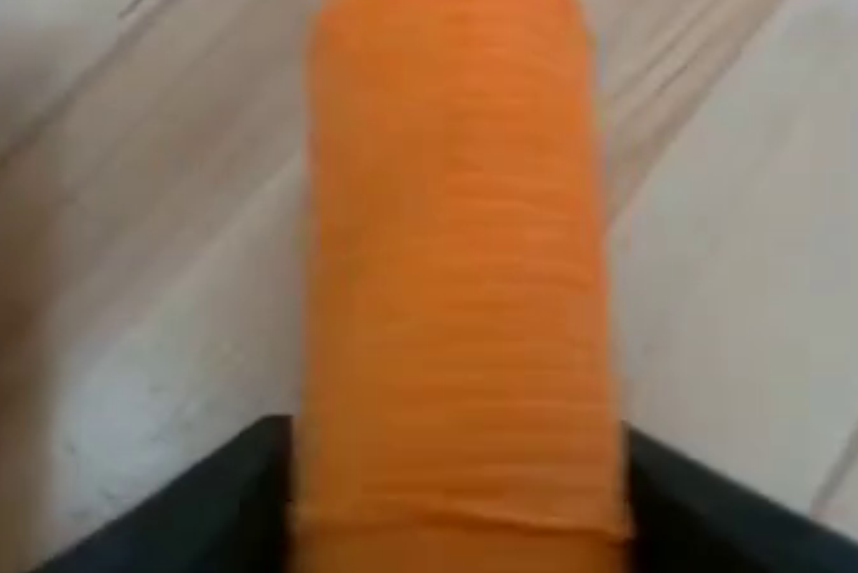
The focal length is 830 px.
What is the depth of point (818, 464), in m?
0.10
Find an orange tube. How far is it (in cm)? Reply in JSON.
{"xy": [459, 510], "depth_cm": 7.7}
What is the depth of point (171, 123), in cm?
10.7
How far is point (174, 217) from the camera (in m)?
0.10
